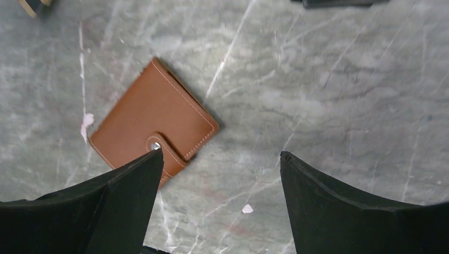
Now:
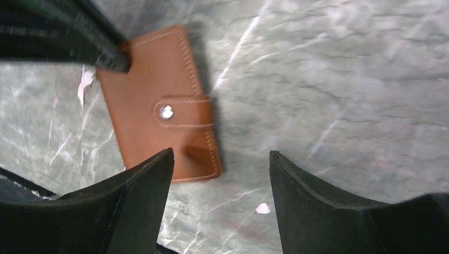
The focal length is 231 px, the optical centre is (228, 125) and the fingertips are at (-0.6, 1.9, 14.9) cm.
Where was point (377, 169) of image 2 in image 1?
[327, 166]
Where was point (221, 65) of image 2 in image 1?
[200, 100]
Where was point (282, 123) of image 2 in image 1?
[253, 140]
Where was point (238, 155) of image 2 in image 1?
[222, 168]
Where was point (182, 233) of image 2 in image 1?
[184, 239]
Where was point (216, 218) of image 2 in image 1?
[211, 222]
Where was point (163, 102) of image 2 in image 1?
[154, 137]
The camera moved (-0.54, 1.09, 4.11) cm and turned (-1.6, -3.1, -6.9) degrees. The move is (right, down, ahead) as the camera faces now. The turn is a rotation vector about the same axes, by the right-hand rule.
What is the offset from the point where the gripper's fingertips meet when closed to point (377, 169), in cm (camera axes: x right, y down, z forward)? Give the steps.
Match in image 1: (327, 166)
Lens distortion: small
Corrected for the turn = (327, 166) rotated by (1.6, 3.1, 6.9) degrees = (336, 173)
Disparity in x = 336 - 377 = -41 px
Pixels from centre = 336 - 228 = 108 px
Depth = (focal length * move right - pixels from centre * move ahead) / disparity = (231 * (-0.54) - 108 * 4.11) / (-41) = (-124.74 - 443.88) / (-41) = -568.62 / (-41) = 13.9 cm
Right of the camera = (x - centre x) * depth / focal length = (377 - 228) * 13.9 / 231 = 9.0 cm
Down from the camera = (y - centre y) * depth / focal length = (169 - 125) * 13.9 / 231 = 2.6 cm
From the fingertips = (right, down, depth) - fingertips = (9.0, 2.6, 13.9) - (-0.6, 1.9, 14.9) = (9.6, 0.7, -1.0) cm
Between the fingers? no
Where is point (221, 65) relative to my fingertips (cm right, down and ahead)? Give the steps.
Match in image 1: (200, 100)
Lens distortion: small
Corrected for the turn = (200, 100) rotated by (1.6, 3.1, 6.9) degrees = (216, 91)
Disparity in y = 91 - 65 = 26 px
Pixels from centre = 91 - 125 = -34 px
Depth = (focal length * move down - pixels from centre * move ahead) / disparity = (231 * 1.09 - (-34) * 4.11) / 26 = (251.79 - (-139.74)) / 26 = 391.53 / 26 = 15.1 cm
Right of the camera = (x - centre x) * depth / focal length = (221 - 228) * 15.1 / 231 = -0.5 cm
Down from the camera = (y - centre y) * depth / focal length = (65 - 125) * 15.1 / 231 = -3.9 cm
From the fingertips = (right, down, depth) - fingertips = (-0.5, -3.9, 15.1) - (-0.6, 1.9, 14.9) = (0.1, -5.8, 0.2) cm
Between the fingers? no
